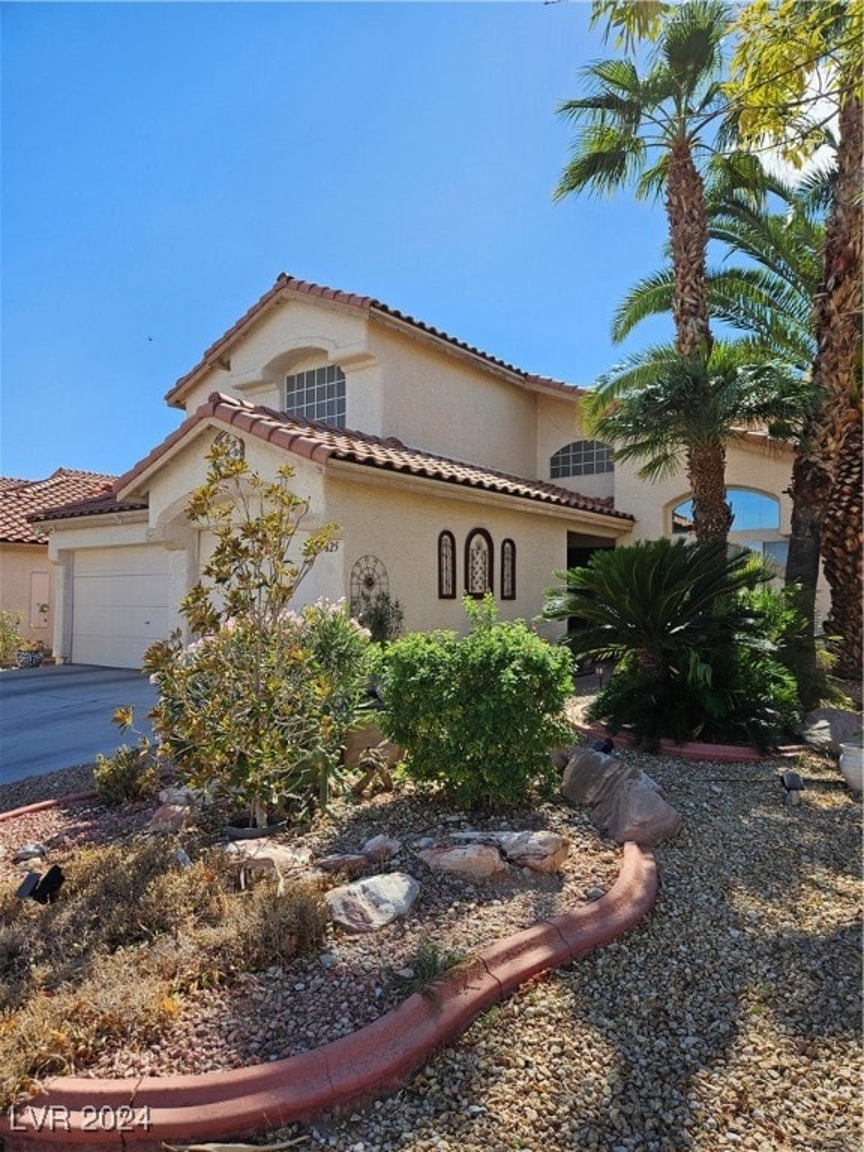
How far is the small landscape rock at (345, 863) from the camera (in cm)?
436.7
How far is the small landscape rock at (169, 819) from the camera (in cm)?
541.4
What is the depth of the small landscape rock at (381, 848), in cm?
458.2
